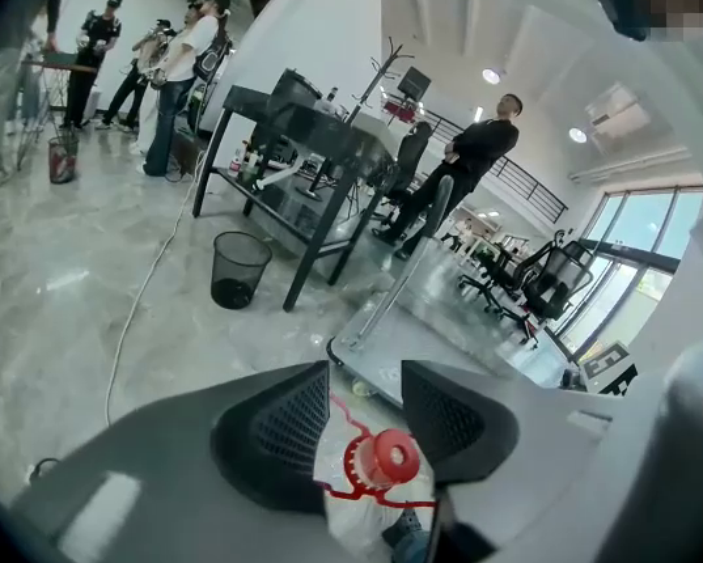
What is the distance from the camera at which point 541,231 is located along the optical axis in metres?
4.589

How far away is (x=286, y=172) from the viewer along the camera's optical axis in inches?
38.63

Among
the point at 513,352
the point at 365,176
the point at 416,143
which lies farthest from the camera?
the point at 416,143

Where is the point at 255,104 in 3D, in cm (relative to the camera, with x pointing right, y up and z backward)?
(-45.8, 81.0, -66.8)

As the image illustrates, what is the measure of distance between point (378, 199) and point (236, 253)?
0.762m

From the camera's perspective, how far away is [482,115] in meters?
4.198

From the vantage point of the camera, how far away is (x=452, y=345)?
1109 millimetres

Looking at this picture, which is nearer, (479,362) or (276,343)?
(276,343)

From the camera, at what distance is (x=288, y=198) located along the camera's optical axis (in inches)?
46.58

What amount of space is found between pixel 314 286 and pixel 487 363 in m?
1.223

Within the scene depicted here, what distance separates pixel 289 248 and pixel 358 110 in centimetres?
133.8

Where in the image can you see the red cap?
(393, 458)

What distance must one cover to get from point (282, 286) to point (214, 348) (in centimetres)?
51.2

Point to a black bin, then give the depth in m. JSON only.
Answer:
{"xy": [238, 270], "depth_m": 0.663}

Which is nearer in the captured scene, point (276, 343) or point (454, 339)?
point (276, 343)

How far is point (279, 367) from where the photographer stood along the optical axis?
2.311 ft

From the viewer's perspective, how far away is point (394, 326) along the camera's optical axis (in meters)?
0.996

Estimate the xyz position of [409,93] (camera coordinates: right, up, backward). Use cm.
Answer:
(53.5, 180.6, -138.4)

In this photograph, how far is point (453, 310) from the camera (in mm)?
1304
